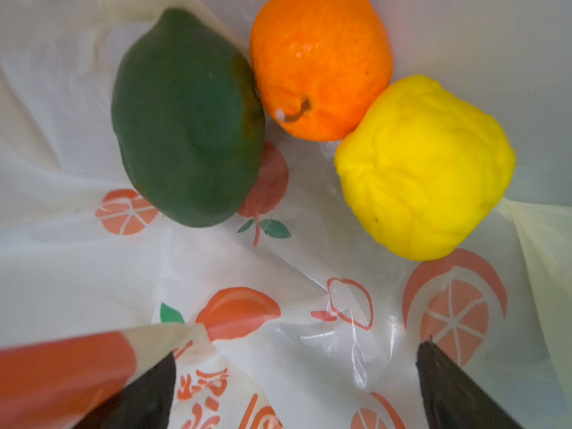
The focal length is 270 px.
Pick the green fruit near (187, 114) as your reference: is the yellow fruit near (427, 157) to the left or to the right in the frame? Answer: right
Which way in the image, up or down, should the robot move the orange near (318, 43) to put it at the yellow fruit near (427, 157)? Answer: down
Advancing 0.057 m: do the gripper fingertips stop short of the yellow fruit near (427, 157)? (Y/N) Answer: N
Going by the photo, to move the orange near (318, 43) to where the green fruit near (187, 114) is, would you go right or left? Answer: left
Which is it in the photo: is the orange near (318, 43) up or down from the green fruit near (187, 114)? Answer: up
